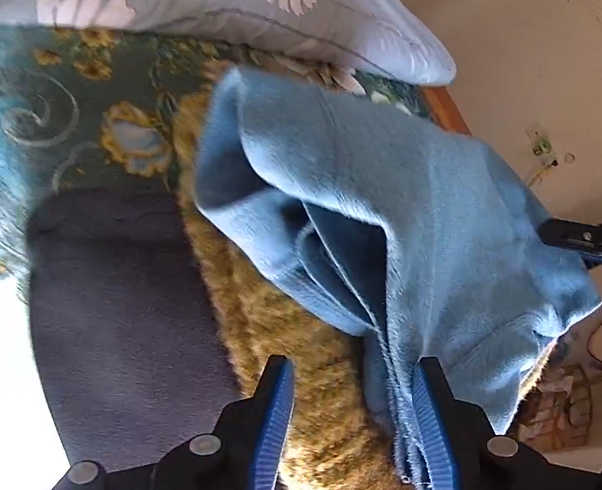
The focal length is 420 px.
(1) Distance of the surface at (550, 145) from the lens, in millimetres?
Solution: 1552
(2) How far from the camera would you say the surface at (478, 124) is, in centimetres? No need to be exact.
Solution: 176
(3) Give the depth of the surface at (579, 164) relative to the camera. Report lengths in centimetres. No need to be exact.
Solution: 148
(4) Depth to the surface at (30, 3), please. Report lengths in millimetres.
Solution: 308
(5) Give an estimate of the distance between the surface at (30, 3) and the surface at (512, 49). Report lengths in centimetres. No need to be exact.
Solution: 190
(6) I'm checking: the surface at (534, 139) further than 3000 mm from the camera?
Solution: no
